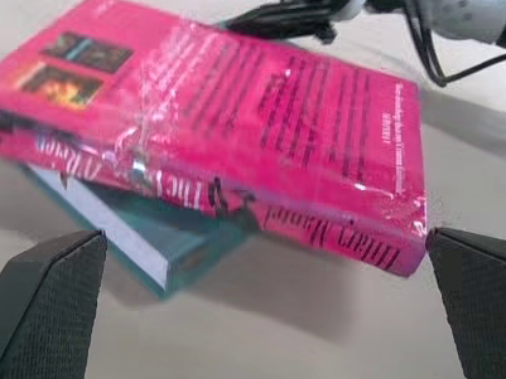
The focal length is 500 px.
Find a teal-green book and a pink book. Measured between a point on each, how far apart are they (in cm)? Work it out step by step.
Teal-green book: pixel (170, 244), depth ≈ 23.8 cm
Pink book: pixel (290, 141), depth ≈ 26.0 cm
Difference across the image ≈ 8.0 cm
Depth difference = 26.0 - 23.8 = 2.2 cm
Total distance = √(difference across the image² + depth difference²) = √(8.0² + 2.2²) = 8.3 cm
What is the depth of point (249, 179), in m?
0.231
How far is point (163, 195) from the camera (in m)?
0.240
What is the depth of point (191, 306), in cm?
24.6
